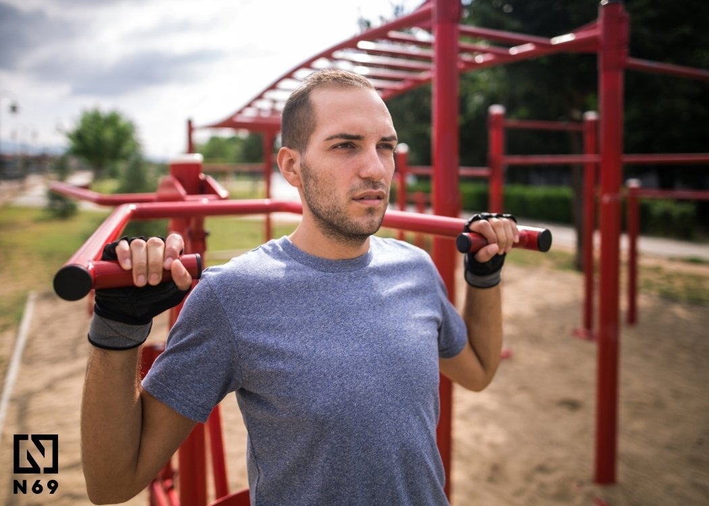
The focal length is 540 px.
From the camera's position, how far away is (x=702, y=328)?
5645 millimetres

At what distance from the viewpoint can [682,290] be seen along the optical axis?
729 cm

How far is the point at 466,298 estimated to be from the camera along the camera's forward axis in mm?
1499

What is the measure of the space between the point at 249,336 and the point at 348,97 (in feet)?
1.84

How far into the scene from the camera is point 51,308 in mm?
6445

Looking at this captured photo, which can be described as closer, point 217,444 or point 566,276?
point 217,444

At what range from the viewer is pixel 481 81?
9.09 meters

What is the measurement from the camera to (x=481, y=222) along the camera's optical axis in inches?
49.6

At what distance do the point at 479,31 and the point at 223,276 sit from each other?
188 centimetres

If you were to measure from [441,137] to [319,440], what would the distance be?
126cm

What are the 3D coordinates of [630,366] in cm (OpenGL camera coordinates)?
(235, -97, -458)

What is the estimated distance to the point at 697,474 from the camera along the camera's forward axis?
2.94 meters

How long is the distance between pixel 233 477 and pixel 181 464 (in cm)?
168

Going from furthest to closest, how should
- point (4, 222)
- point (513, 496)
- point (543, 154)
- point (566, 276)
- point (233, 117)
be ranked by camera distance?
point (543, 154) → point (4, 222) → point (566, 276) → point (233, 117) → point (513, 496)

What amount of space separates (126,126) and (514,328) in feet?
156

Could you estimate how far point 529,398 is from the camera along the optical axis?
3984mm

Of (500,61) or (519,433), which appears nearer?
(500,61)

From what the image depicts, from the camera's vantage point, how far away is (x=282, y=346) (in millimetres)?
1029

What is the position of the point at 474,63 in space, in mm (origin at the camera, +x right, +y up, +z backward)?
(674, 1069, -3027)

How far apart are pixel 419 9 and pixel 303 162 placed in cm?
124

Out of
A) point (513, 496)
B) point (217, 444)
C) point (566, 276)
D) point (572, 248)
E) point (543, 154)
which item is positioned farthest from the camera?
point (543, 154)

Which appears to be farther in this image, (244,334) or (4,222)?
(4,222)

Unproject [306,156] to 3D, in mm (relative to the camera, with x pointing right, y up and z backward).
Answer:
(-108, 214, -1199)
